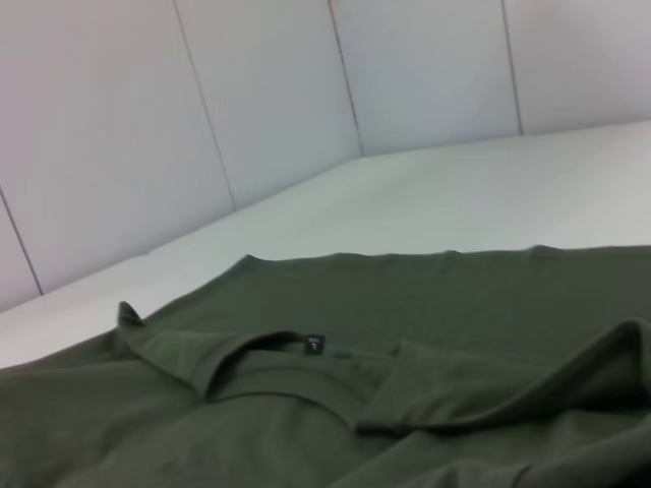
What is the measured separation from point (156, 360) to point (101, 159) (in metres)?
0.56

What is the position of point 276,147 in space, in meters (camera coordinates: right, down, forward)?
(-0.110, -0.197, 1.227)

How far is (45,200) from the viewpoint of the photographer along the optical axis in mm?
908

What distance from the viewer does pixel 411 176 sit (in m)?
1.06

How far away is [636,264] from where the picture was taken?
0.48 metres

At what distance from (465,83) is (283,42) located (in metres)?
0.37

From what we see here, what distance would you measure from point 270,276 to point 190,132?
19.61 inches

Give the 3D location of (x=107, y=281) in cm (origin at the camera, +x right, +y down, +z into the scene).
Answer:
(-31.6, 4.8, 87.5)

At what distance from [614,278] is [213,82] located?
83.5cm

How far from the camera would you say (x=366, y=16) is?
1257mm

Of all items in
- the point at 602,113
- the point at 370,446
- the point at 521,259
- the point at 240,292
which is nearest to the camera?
the point at 370,446

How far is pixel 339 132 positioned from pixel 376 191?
381 millimetres

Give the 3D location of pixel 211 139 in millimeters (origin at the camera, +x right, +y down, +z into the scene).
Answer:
(-217, -193, 1114)

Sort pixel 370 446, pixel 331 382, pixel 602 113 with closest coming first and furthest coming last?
1. pixel 370 446
2. pixel 331 382
3. pixel 602 113

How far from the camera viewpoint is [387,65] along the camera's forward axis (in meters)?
1.27

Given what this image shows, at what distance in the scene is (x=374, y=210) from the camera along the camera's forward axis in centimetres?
88.4

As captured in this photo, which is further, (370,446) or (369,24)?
(369,24)

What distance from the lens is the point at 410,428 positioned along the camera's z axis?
34.1 cm

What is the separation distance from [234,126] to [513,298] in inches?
31.15

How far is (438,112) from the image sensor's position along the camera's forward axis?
1.23 meters

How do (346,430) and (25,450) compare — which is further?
(25,450)

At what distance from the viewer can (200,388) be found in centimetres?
44.1

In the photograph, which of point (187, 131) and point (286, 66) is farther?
point (286, 66)
